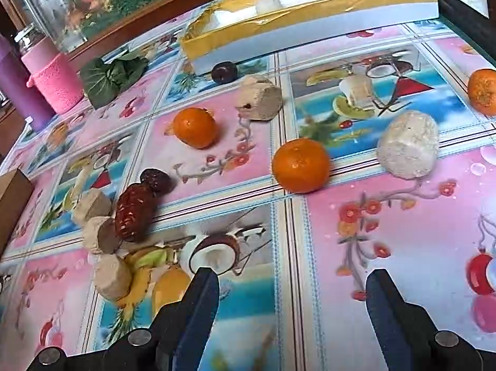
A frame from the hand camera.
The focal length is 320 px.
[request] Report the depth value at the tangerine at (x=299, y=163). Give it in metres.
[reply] That's 0.179 m.
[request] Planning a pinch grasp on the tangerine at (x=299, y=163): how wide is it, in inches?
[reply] Close to 1.3 in.
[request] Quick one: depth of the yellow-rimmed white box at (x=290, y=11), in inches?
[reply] About 11.4 in from the camera.
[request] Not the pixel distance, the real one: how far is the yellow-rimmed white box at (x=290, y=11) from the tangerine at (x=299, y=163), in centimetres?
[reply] Around 19.9 cm, point to point.
